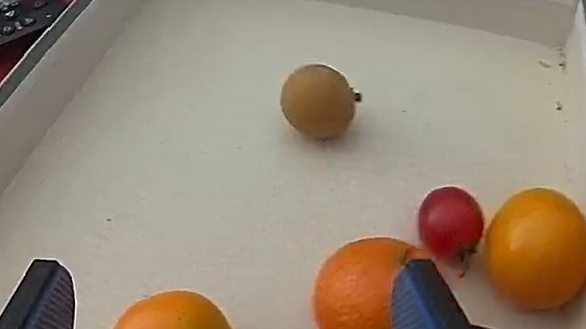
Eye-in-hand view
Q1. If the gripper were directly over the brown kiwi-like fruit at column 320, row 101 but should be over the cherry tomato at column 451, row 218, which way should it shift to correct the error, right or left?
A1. Right.

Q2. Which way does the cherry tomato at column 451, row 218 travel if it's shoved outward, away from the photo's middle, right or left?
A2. Right.

